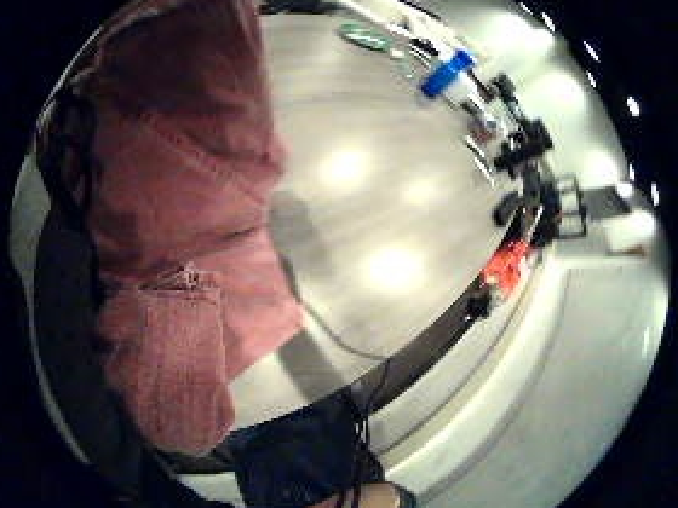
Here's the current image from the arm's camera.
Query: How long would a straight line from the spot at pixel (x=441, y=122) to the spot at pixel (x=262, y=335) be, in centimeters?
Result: ~84 cm
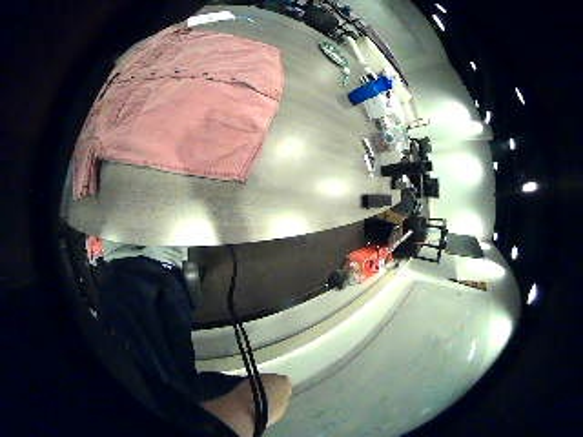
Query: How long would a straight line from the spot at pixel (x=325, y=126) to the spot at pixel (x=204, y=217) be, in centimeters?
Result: ~49 cm
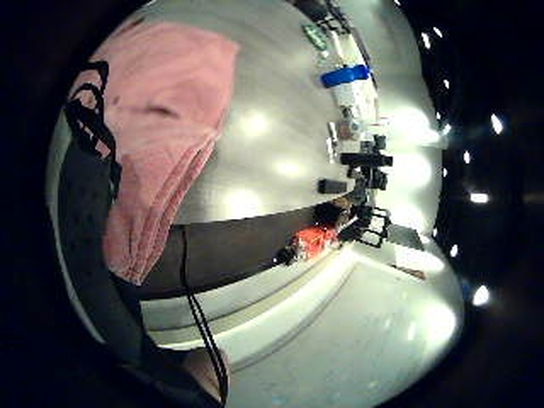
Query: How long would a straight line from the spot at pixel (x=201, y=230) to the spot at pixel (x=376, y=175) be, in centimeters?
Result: ~250 cm
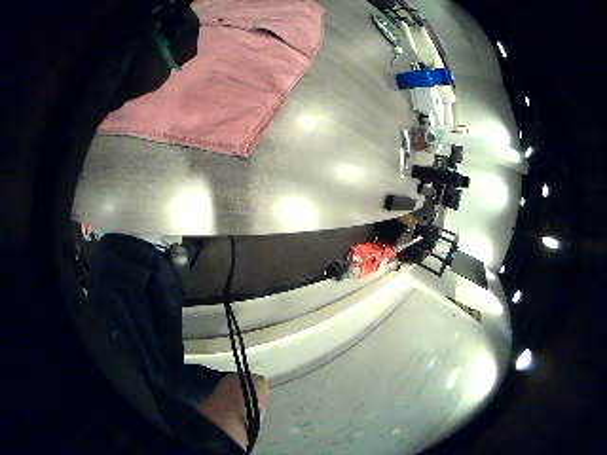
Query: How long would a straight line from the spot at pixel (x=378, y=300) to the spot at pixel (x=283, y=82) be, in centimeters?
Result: ~187 cm
